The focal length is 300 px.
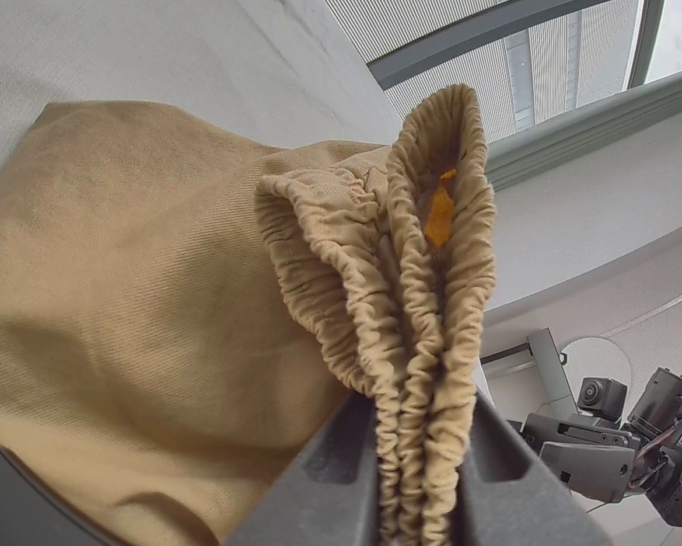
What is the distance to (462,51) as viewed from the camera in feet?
3.258

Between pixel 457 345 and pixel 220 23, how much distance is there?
39.1 cm

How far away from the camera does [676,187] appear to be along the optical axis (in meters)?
1.128

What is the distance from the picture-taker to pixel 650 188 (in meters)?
1.233

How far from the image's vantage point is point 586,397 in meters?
0.192

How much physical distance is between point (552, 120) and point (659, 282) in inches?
66.48

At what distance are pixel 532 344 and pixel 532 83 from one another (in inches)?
68.82

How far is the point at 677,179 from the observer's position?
1.120 meters

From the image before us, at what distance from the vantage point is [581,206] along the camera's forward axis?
148.3cm

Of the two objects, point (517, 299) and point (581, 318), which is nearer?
point (517, 299)

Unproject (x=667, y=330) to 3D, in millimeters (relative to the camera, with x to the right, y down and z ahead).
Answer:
(2503, 630, 1536)

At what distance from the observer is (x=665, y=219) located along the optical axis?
3.858ft

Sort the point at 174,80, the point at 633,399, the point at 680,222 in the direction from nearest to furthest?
the point at 174,80 → the point at 680,222 → the point at 633,399

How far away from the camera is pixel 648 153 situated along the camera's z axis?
123.2 centimetres

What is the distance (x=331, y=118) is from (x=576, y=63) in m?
1.586

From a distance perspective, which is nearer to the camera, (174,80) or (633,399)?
(174,80)

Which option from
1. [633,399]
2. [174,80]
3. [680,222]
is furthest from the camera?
[633,399]

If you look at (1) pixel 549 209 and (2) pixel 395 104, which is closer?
(2) pixel 395 104

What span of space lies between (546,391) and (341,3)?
2494 millimetres

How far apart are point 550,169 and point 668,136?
0.976 meters

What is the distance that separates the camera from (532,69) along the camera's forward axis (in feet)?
3.543

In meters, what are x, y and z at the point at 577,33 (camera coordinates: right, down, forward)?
(1.121, -1.142, 0.864)

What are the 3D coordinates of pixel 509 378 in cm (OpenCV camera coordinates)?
(129.0, 90.0, 215.0)
